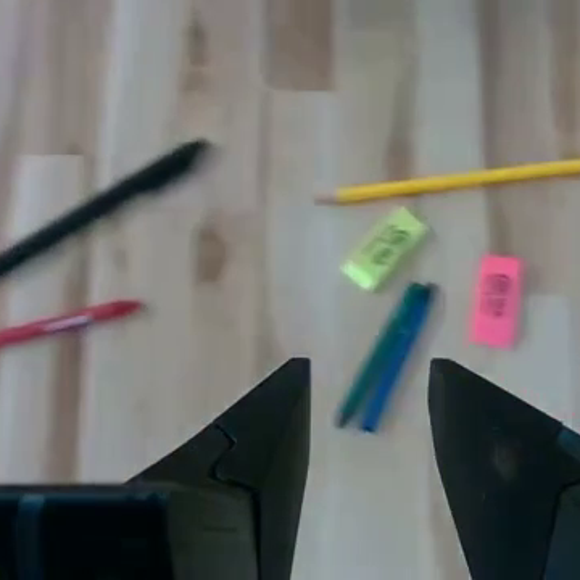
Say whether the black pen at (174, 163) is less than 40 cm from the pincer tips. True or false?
True
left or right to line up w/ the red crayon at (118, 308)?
Left
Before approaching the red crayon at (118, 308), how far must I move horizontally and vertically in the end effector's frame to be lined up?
12.3 cm to the left, 4.5 cm down
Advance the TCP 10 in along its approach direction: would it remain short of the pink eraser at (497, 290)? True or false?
False
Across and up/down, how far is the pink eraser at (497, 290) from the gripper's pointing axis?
8.0 cm to the right, 4.0 cm down
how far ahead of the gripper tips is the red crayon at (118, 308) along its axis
15.9 cm
